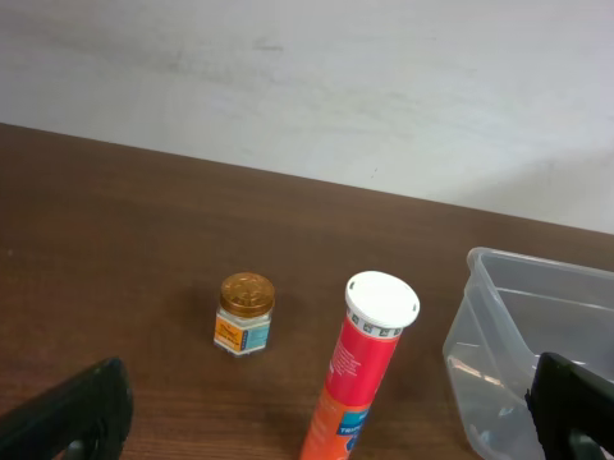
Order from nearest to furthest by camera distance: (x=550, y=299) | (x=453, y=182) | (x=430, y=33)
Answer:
(x=550, y=299), (x=430, y=33), (x=453, y=182)

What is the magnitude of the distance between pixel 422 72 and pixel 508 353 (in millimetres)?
430

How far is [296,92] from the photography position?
573 mm

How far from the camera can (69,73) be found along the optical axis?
1.840ft

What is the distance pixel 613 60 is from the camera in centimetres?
54.6

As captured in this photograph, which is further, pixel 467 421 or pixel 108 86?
pixel 108 86

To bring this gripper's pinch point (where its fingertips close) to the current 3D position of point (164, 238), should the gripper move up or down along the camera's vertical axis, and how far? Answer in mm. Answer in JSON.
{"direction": "up", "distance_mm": 25}

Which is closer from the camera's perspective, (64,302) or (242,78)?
(64,302)

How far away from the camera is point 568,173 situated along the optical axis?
0.63 metres

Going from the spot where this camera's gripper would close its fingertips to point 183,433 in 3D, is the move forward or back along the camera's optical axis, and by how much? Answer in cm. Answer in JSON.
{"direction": "forward", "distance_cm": 16.4}

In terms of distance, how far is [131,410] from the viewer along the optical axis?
0.330ft

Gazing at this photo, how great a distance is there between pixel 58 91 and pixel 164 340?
0.43 metres

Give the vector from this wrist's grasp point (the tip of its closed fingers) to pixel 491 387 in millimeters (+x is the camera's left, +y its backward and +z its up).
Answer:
(-116, -169, -70)

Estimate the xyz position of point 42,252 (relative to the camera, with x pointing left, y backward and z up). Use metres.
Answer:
(0.234, -0.382, -0.020)

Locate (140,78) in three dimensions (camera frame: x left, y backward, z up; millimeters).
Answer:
(220, -564, 201)

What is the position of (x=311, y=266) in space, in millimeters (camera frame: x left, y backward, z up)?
(-5, -441, -38)

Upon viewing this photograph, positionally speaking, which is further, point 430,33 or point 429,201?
point 429,201

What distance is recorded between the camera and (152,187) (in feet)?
1.70

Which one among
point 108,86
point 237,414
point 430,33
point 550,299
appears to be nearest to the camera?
point 237,414

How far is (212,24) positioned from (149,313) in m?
0.38

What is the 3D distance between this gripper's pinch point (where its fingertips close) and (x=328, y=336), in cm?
26.6

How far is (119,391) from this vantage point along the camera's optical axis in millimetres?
94

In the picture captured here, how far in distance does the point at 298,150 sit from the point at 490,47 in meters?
0.30

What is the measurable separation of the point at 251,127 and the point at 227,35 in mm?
122

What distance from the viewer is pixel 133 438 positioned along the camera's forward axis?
0.25 m

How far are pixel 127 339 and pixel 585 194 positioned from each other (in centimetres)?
69.4

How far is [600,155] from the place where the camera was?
0.62 metres
